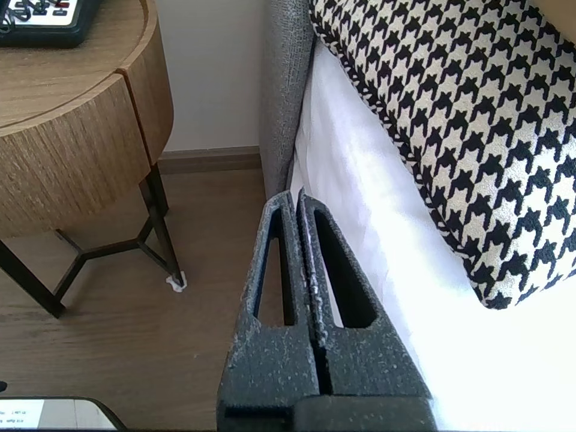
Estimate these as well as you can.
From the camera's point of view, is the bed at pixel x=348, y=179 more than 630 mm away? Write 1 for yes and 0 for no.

0

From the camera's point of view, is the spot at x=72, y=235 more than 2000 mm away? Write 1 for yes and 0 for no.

0

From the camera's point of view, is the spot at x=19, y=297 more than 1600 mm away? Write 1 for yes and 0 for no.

0

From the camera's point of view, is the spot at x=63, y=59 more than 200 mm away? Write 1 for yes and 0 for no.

1

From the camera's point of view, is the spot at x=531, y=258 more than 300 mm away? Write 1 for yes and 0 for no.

0

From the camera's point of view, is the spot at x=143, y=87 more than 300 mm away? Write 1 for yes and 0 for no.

1

